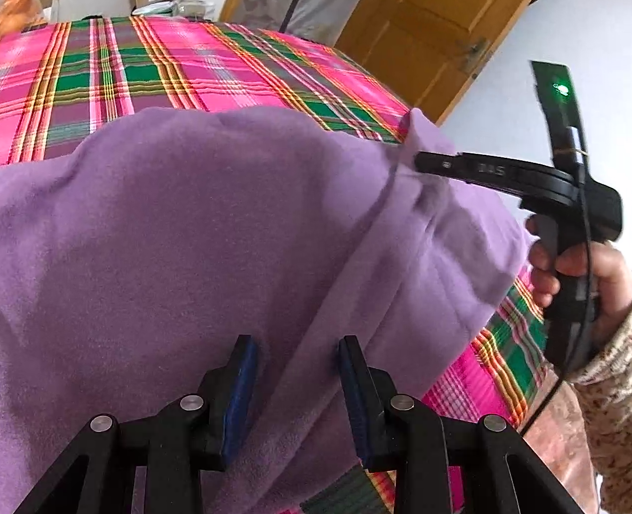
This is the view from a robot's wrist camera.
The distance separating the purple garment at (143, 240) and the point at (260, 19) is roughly 1.842 m.
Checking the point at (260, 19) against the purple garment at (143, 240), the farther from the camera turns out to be the point at (260, 19).
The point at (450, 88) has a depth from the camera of 1.050 m.
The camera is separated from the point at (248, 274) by 0.132 m.
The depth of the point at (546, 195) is 0.142 m.
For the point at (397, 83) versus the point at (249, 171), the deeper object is the point at (397, 83).
